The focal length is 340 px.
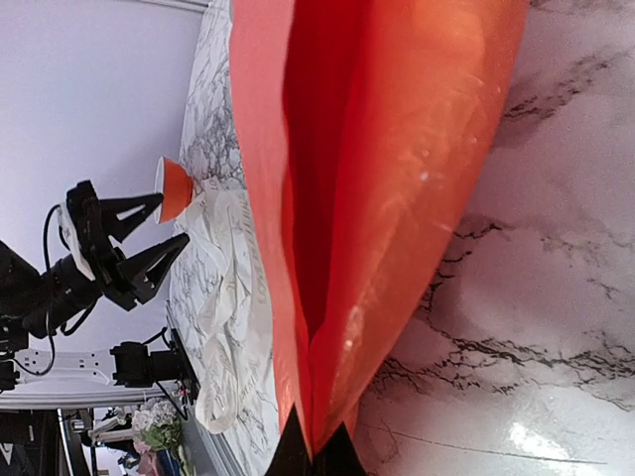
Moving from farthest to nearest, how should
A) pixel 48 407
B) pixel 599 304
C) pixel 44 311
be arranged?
pixel 48 407 → pixel 44 311 → pixel 599 304

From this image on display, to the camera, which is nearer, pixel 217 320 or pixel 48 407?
pixel 217 320

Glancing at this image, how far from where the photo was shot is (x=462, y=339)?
13.1 centimetres

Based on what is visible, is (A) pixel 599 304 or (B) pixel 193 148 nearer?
(A) pixel 599 304

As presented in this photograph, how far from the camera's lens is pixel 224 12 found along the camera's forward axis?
48.1 cm

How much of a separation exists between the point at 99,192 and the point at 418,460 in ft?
2.544

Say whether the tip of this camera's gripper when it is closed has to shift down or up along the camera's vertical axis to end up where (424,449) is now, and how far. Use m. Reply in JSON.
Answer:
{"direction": "down", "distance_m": 0.055}

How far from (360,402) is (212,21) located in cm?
65.6

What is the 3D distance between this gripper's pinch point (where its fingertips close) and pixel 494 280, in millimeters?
84

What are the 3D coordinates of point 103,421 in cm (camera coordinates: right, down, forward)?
(-89.0, 81.1, 114.5)

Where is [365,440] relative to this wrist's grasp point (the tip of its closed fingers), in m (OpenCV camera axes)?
(0.033, 0.071, 0.084)

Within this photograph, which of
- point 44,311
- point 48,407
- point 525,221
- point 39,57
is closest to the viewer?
point 525,221

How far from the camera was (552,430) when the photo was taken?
0.090 m

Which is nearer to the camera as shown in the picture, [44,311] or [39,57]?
[44,311]

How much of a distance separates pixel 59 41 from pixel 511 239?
2.895ft

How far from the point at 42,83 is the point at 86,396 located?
0.795 m

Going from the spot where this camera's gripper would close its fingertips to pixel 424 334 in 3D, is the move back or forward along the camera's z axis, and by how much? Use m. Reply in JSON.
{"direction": "forward", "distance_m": 0.056}

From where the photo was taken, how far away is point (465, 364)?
128 millimetres

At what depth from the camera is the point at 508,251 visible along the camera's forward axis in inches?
4.56

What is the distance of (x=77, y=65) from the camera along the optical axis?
0.579 m

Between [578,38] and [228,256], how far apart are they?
1.193 feet

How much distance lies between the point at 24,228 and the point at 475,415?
86.1cm

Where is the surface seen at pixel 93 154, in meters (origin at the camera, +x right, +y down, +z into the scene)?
(-0.479, -0.179, 0.645)

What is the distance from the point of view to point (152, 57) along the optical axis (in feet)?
2.167

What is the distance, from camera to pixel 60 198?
623 mm

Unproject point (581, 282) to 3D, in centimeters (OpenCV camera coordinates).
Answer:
(9.2, 1.6, 9.0)

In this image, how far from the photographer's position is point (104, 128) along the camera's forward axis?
0.645 metres
